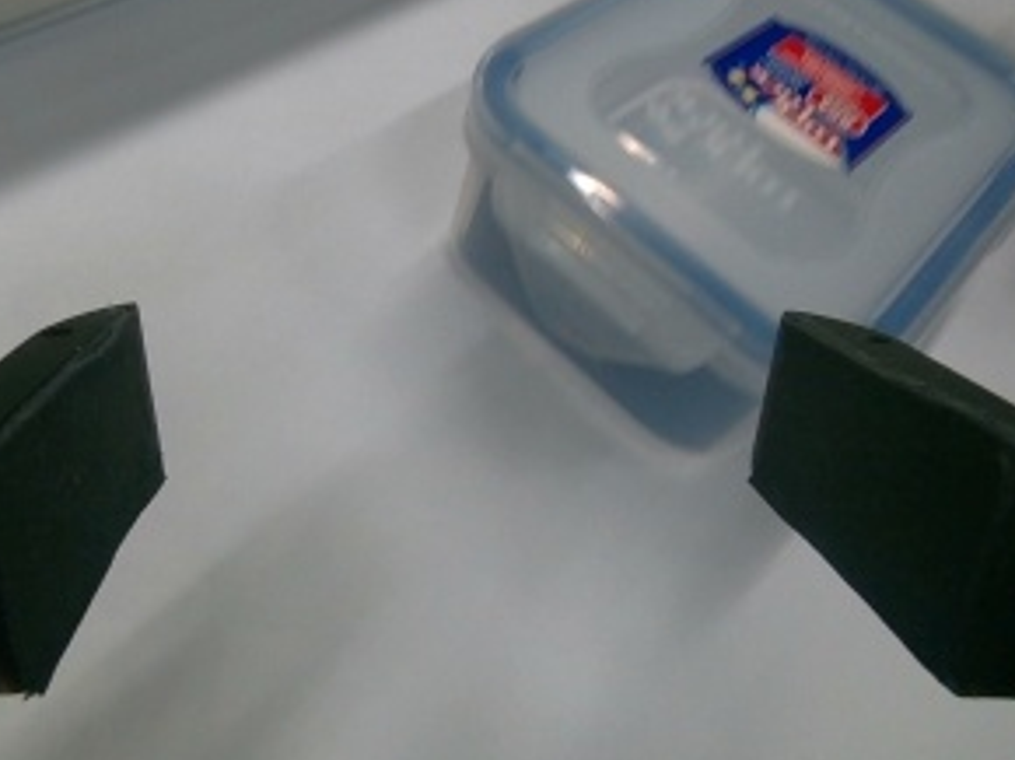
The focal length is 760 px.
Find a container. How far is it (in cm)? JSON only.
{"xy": [764, 148], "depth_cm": 14.5}
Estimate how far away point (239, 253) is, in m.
0.17
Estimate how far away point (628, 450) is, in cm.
16.5
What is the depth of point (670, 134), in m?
0.14
